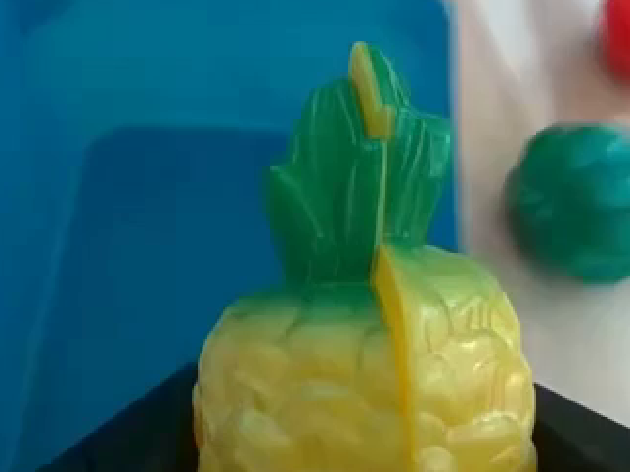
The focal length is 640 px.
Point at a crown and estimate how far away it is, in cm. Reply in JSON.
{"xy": [349, 179], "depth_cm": 8.0}
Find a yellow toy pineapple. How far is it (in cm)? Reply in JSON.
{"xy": [359, 420], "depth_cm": 7.1}
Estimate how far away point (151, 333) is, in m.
0.199
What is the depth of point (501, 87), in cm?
24.2
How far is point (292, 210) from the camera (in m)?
0.082
